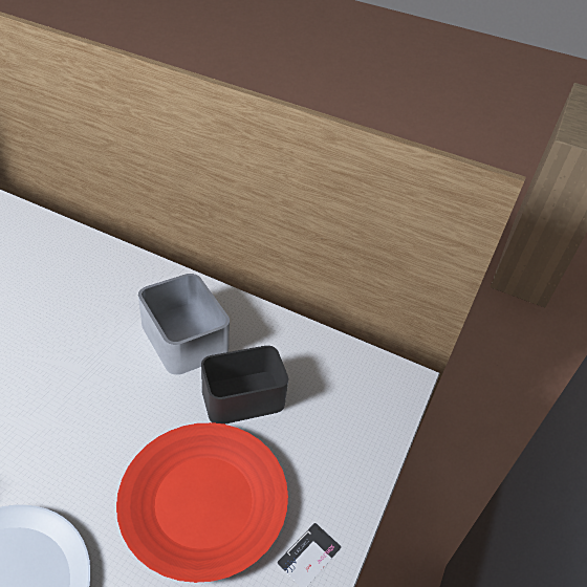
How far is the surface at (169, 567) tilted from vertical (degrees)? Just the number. 67
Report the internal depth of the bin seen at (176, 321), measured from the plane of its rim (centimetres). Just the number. 7.8
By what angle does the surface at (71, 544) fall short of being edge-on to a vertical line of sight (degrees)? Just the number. 64
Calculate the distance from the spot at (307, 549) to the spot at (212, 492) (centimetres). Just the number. 17.1
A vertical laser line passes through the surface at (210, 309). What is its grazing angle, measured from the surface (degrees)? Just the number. 0
